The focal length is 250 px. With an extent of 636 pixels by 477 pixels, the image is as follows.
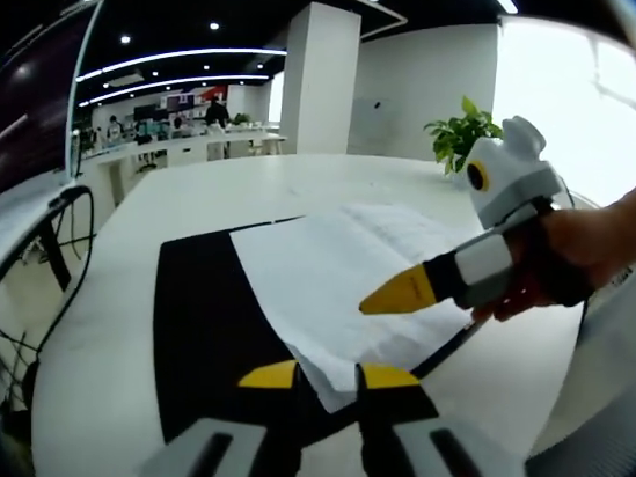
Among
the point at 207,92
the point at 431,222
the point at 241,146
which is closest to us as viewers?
the point at 431,222

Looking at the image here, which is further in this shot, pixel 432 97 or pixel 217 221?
pixel 432 97

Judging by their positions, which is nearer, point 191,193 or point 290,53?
point 191,193

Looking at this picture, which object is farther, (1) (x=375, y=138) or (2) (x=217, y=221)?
(1) (x=375, y=138)

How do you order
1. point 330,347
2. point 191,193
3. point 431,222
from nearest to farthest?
point 330,347, point 431,222, point 191,193

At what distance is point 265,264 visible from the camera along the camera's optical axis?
11.27 inches

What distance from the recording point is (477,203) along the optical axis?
0.531 feet

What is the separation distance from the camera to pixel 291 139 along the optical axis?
2.84 metres

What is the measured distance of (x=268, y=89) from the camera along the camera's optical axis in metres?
6.00

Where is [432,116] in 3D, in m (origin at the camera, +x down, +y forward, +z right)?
(-1.528, 2.493, 1.385)

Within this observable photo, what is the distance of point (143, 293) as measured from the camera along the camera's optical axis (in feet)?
0.72

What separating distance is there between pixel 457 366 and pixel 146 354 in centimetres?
27.0

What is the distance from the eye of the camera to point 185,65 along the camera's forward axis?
166.40 inches

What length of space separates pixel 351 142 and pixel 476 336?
13.057 feet

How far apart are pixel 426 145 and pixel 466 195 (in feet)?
7.64

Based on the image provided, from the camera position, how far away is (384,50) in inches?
113.74

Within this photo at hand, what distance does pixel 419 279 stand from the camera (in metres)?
0.14

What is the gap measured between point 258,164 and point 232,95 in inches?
262.02

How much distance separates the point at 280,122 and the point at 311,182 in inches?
109.76

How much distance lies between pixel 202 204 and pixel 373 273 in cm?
38.0

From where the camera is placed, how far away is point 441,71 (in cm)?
220.8

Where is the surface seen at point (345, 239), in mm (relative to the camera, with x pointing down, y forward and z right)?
(1, 345, 39)

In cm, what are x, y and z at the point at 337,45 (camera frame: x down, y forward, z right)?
(-240.7, 232.4, 21.0)
